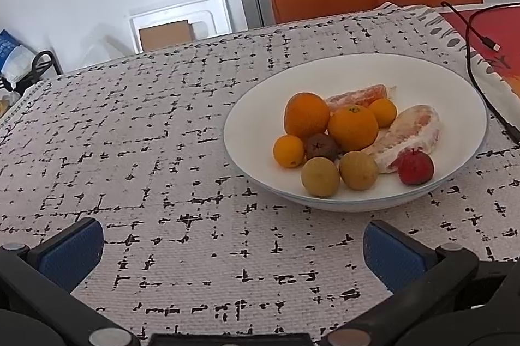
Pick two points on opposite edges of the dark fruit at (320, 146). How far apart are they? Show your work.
Real size ~ 2.7 cm
Endpoints: (304, 145), (340, 148)
Apparent size = sqrt((340 - 304)**2 + (148 - 145)**2) = 36 px
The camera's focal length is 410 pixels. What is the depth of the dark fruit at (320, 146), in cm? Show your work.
Depth = focal length * real size / apparent size = 410 * 2.7 / 36 = 30.8 cm
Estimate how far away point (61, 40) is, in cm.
194.5
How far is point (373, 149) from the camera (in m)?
0.287
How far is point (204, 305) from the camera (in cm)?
22.4
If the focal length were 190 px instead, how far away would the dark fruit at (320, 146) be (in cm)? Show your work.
Depth = focal length * real size / apparent size = 190 * 2.7 / 36 = 14.2 cm
